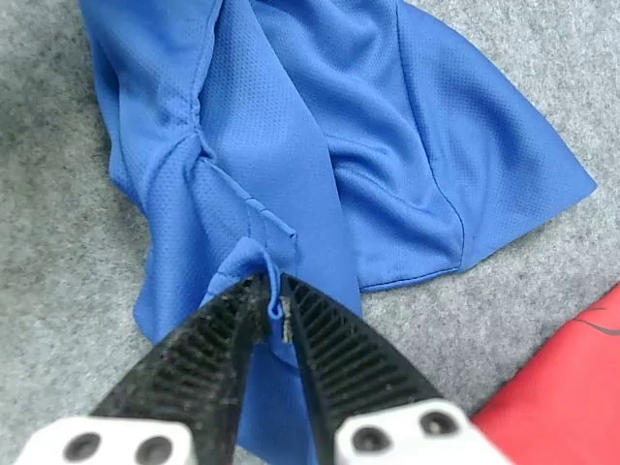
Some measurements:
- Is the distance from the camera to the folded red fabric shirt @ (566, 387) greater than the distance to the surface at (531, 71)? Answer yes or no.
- no
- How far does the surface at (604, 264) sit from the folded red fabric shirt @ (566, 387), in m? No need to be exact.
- 0.09 m
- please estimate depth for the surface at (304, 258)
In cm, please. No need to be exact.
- 15 cm.
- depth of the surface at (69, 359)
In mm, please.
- 157 mm from the camera.
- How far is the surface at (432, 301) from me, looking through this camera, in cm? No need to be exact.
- Estimated at 20 cm.
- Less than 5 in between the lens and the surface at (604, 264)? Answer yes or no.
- no
